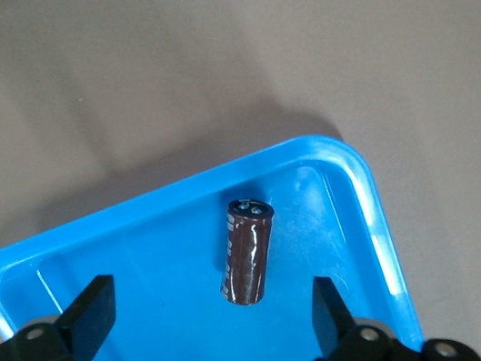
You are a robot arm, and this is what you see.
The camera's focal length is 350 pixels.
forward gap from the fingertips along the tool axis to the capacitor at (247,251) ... 1.9 in
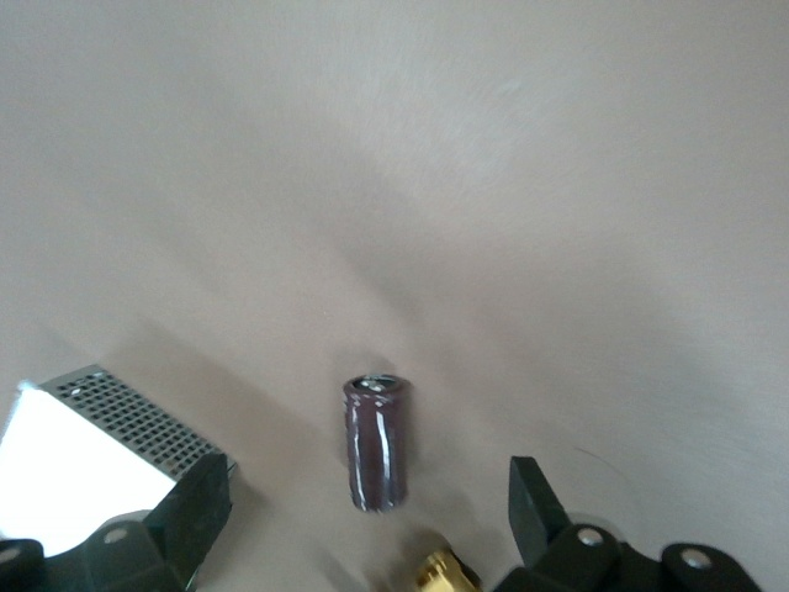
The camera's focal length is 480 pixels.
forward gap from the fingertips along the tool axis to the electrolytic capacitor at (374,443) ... 2.5 in
